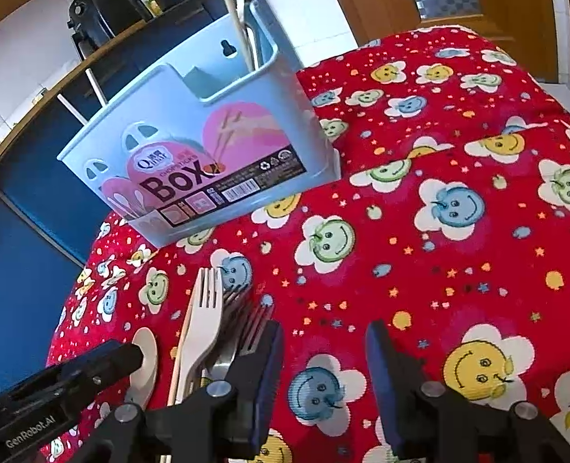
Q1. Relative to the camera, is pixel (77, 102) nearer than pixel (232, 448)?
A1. nope

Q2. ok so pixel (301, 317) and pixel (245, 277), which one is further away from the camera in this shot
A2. The farther one is pixel (245, 277).

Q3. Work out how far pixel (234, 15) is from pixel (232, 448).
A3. Around 22.1 cm.

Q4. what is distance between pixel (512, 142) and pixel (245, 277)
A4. About 19.3 cm.

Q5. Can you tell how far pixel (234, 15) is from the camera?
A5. Around 17.0 cm.

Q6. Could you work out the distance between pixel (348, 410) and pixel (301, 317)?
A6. They're about 5.9 cm apart.

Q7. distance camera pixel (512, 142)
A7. It's about 15.1 cm away.

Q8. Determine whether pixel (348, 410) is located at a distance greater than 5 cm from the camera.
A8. yep

